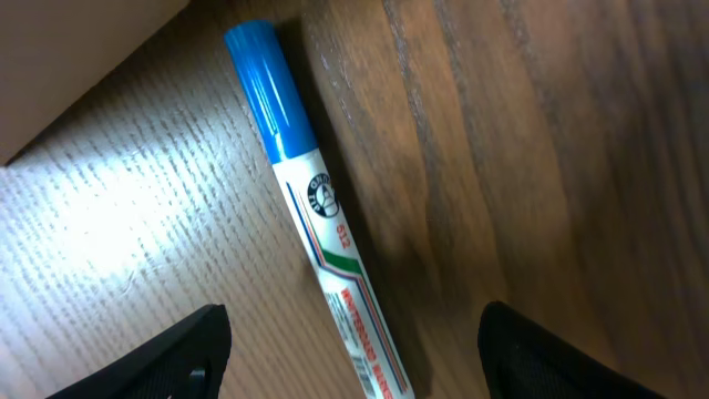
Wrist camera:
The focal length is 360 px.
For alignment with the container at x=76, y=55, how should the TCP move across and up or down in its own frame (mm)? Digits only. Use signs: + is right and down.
[-71, -66]
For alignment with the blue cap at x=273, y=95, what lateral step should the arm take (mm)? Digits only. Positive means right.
-22
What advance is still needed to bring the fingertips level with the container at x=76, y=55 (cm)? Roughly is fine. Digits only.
3
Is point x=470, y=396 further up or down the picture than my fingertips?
down
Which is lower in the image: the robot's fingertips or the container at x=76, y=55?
the robot's fingertips
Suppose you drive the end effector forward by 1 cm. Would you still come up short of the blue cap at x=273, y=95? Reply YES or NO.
YES
